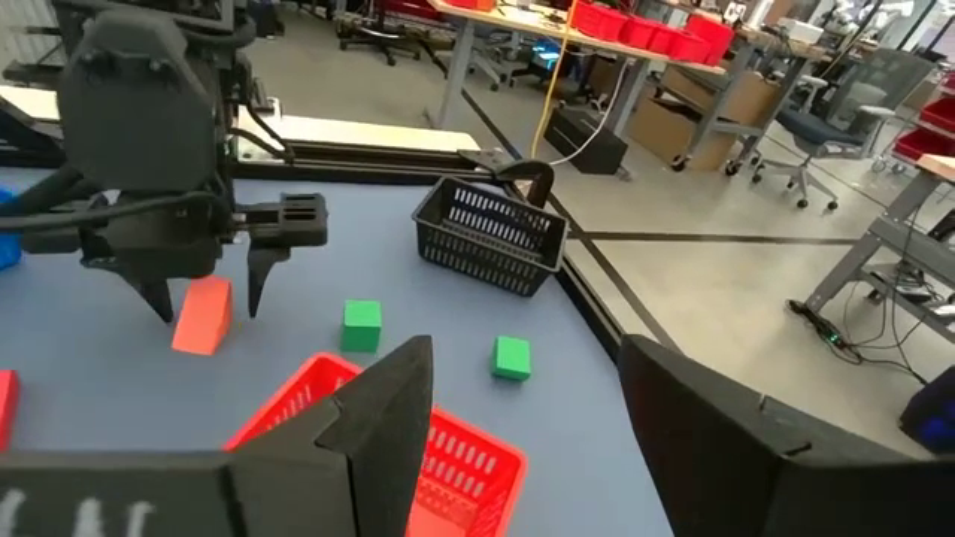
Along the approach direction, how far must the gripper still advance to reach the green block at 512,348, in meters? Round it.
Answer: 0.27m
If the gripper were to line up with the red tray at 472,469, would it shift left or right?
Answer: left
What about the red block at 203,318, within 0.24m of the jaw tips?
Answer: no
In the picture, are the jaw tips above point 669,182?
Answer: no
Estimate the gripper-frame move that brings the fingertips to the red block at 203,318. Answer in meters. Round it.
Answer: left: 0.21m, down: 0.10m, forward: 0.22m
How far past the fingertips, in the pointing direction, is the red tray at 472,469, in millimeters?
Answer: 147mm
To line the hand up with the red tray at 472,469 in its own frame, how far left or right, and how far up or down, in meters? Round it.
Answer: left: 0.02m, down: 0.17m
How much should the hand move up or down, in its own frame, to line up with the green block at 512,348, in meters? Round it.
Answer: down: 0.15m
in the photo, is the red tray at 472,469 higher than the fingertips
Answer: no
